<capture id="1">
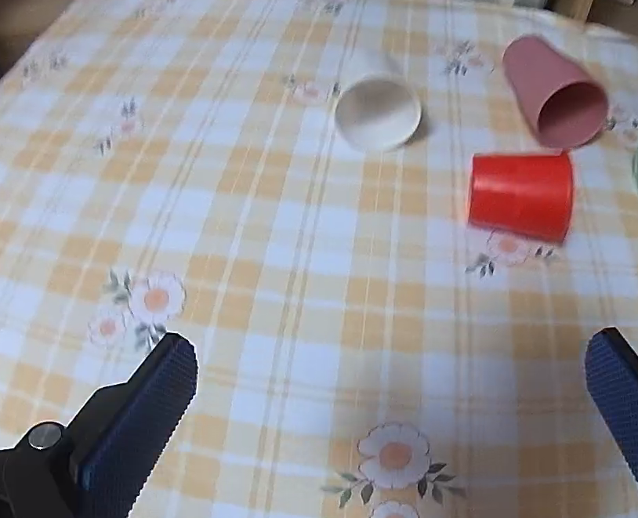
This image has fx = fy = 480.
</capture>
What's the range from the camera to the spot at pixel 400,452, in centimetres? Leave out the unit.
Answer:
25.0
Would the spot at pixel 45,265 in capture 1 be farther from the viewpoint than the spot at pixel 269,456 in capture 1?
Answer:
yes
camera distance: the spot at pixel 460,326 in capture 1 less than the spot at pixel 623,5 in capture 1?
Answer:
yes
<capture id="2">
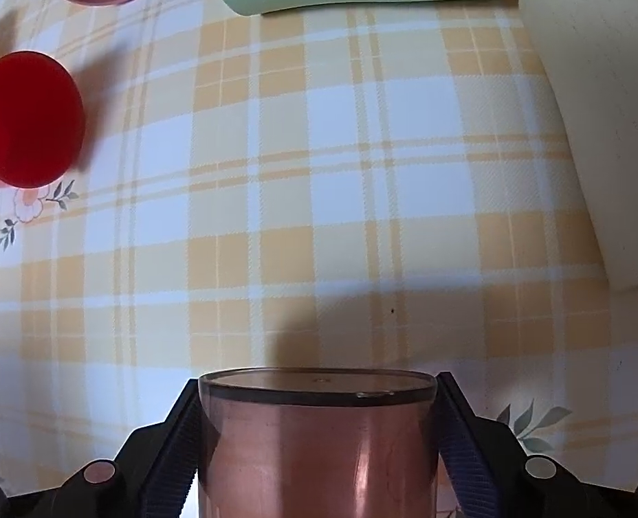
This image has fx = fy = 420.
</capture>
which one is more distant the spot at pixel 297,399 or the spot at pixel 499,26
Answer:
spot at pixel 499,26
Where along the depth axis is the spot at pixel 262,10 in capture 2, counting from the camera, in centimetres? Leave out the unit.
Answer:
15.5
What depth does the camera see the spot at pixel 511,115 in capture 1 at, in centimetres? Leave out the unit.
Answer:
40.1
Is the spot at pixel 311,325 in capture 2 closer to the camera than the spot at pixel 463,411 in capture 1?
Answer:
yes
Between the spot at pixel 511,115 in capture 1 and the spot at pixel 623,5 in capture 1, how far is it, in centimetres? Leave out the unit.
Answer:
48.5
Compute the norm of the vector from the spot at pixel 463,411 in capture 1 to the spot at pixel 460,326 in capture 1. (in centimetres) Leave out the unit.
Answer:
5.5
